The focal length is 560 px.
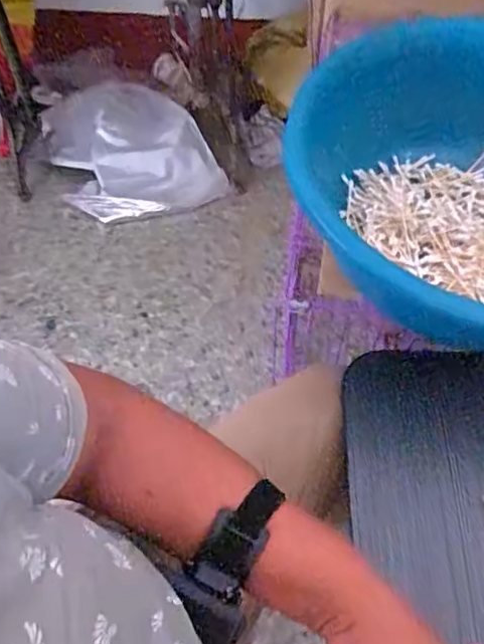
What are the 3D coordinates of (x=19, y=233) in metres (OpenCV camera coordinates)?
(-0.486, -0.190, 1.271)

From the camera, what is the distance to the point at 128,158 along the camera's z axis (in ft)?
4.22

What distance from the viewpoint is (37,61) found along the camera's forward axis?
4.571ft

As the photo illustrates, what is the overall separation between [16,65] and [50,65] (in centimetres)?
7.6

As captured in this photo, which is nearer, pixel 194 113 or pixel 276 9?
pixel 276 9

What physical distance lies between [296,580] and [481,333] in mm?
241

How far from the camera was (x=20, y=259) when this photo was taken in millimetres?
1249

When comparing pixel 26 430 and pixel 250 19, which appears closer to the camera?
pixel 26 430

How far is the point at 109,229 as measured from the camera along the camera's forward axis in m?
1.26

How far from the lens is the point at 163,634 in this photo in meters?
0.27

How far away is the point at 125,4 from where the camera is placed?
1.31m

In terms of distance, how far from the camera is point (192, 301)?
1.18 metres

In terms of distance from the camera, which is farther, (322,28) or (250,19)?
(250,19)

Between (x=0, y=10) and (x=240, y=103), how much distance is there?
541 mm

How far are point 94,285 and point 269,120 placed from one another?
56.1 centimetres

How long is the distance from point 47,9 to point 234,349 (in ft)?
2.76

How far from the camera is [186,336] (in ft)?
3.71

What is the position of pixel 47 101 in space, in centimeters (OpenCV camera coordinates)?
(-45.2, -51.2, 137.9)

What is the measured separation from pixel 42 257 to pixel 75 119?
12.05 inches

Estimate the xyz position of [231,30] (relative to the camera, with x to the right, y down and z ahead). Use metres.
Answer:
(-0.019, -0.618, 1.250)

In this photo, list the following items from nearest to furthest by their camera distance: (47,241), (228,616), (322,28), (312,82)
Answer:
(228,616) < (312,82) < (322,28) < (47,241)

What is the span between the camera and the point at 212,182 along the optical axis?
1305 mm

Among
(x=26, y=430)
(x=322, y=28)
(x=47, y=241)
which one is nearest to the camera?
(x=26, y=430)
